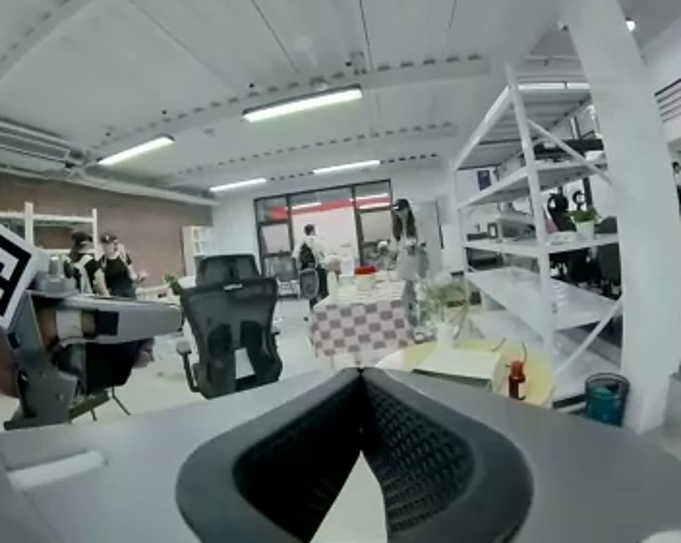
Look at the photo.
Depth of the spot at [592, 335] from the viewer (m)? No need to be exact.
Approx. 1.2 metres
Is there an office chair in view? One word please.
Yes
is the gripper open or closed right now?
Fingertips look closed together
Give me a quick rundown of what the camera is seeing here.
It's a bright indoor workspace with long ceiling lights, a black mesh office chair and several people in the background. A table with a checkered cloth stands near the middle, with a round yellowish table in front of it. On the right there's a white metal shelving unit next to a thick white column.
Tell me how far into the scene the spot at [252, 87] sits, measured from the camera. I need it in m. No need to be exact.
Approx. 2.6 metres
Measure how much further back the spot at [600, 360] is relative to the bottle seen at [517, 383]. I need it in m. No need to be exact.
Approx. 0.8 metres
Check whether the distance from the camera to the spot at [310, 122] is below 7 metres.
Yes
